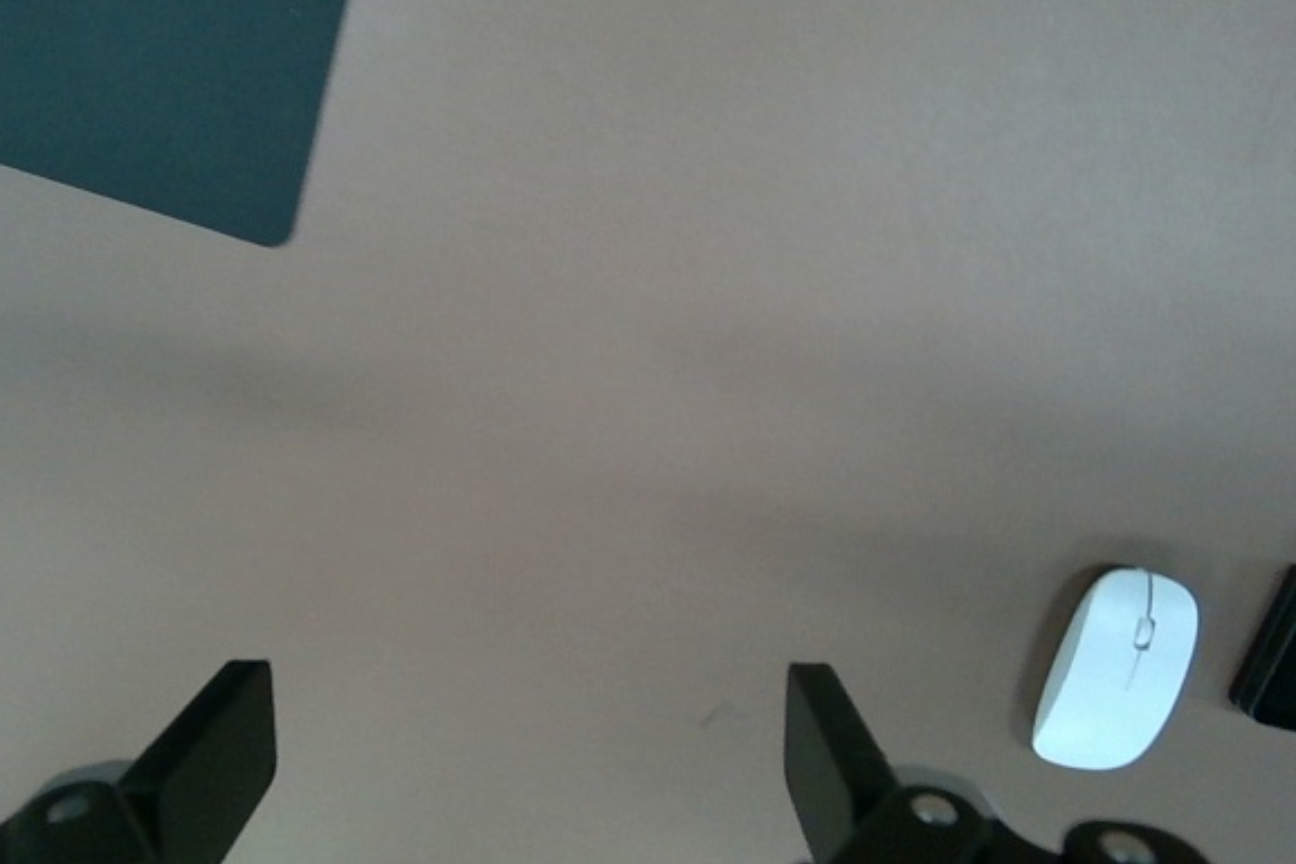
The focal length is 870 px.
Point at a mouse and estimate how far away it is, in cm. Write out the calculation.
Position in the image: (1117, 669)
Edges: (1080, 767), (1158, 574)
Size in the image = √((1158 − 1080)² + (767 − 574)²) = 208 px
Physical size ≈ 10.8 cm
Distance = focal length × physical size / size in the image = 870 × 10.8 / 208 = 45.2 cm
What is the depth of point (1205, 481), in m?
0.422
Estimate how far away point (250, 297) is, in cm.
40.6
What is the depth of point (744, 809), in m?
0.469
